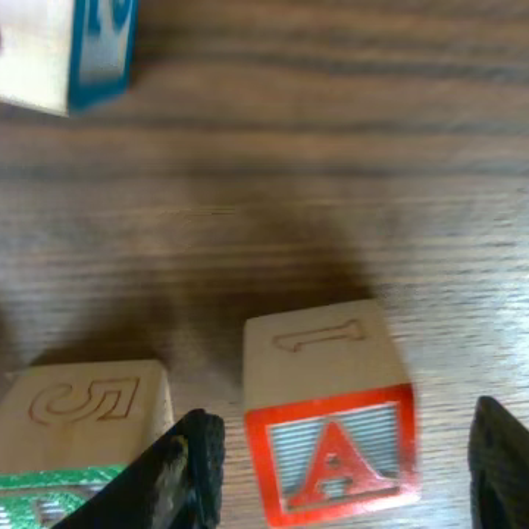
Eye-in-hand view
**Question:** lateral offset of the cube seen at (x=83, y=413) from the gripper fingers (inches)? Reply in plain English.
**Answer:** Centering the tool tip on the cube seen at (x=83, y=413) calls for a sideways translation of 1.8 inches left.

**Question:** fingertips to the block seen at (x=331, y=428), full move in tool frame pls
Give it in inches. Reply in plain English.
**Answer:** Relative to the jaws and in their own frame, the block seen at (x=331, y=428) is 0.1 inches right, 0.4 inches up and 0.3 inches back.

